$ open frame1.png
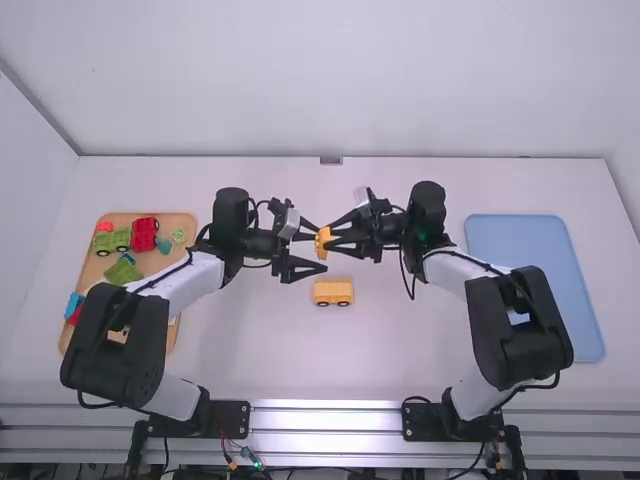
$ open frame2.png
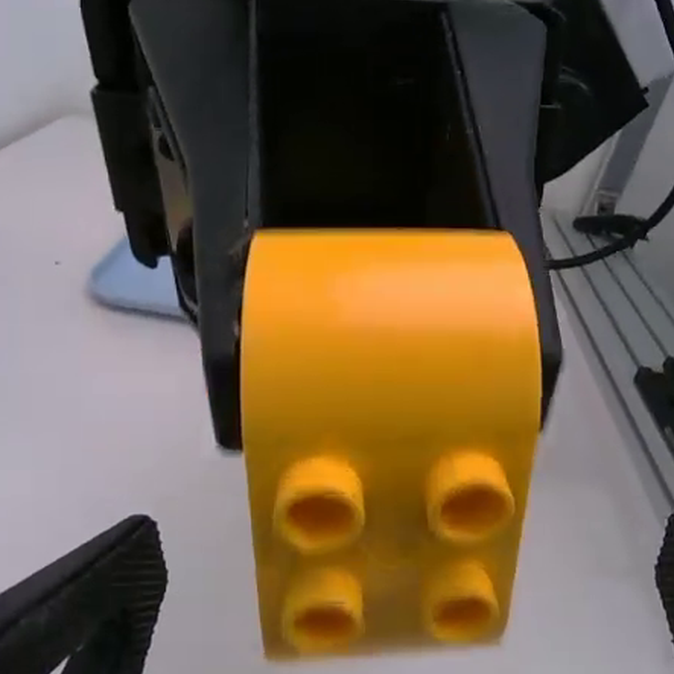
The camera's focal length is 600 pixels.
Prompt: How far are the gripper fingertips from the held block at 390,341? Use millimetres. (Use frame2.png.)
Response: 46 millimeters

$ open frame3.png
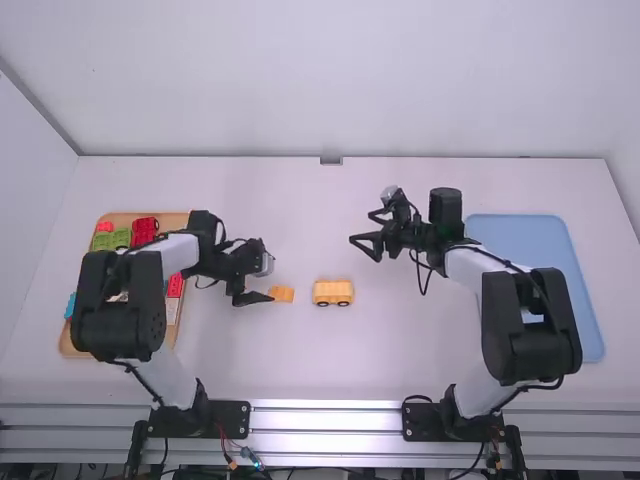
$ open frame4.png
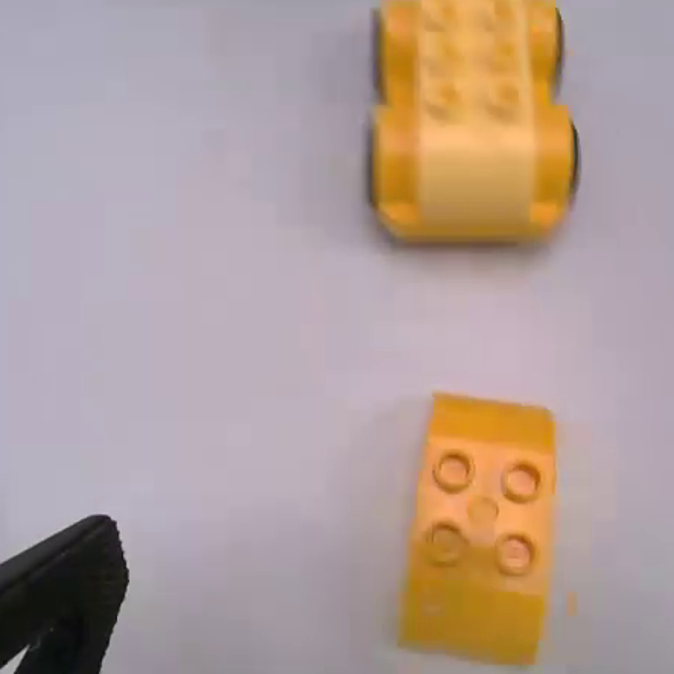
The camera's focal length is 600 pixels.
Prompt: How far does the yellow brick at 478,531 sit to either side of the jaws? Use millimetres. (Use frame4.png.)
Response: 15 millimeters right

